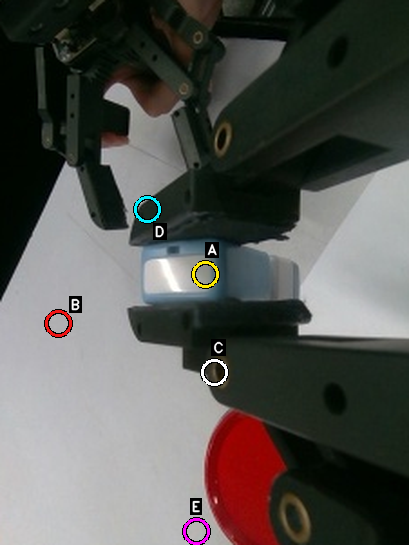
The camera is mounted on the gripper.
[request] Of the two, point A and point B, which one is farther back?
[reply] point B
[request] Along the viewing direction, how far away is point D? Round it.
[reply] 0.10 m
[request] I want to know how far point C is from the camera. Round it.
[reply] 0.08 m
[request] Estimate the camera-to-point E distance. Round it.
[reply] 0.22 m
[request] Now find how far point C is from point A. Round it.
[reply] 0.03 m
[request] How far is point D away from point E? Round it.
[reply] 0.20 m
